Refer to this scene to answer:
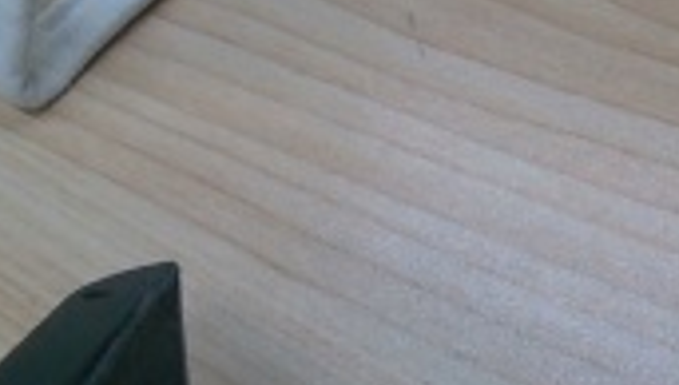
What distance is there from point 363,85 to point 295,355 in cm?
4.5

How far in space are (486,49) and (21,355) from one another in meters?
0.088

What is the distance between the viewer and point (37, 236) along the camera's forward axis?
0.123 meters

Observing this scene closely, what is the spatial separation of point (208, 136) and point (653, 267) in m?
0.066

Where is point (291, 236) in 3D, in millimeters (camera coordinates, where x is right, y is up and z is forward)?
(-6, -6, 120)

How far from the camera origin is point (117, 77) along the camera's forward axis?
13.8 cm

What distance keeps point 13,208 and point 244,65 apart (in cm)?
4.0

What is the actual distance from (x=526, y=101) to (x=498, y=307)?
0.035 meters

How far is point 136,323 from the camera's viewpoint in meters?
0.078

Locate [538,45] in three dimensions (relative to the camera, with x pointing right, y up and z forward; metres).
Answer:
(0.031, 0.023, 0.135)

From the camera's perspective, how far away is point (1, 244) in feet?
0.401

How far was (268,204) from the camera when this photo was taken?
12.3cm

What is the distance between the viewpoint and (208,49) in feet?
0.458

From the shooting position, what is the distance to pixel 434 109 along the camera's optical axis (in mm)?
130

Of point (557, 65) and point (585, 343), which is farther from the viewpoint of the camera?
point (557, 65)

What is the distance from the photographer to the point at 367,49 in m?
0.137

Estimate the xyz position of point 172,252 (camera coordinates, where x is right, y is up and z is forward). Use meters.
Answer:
(-0.022, -0.008, 0.120)

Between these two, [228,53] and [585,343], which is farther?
[228,53]

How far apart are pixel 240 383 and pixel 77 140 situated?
0.047 m

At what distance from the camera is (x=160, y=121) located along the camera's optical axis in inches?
5.21
